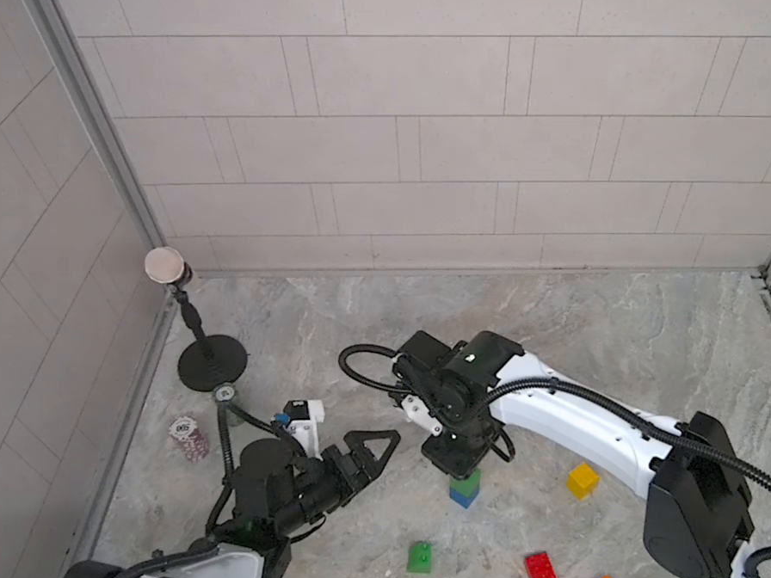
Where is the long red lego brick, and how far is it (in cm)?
(540, 568), 83.1 cm
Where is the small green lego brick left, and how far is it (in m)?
(419, 558), 0.846 m
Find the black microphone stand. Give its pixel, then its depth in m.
(216, 363), 1.060 m
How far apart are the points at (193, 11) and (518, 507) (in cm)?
83.3
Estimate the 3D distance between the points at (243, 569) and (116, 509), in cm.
40.0
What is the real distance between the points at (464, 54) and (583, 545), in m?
0.722
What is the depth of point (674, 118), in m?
1.004
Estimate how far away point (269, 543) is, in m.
0.697
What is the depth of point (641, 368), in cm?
107.5
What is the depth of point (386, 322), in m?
1.136
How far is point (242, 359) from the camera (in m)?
1.074
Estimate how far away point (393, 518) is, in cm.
90.2
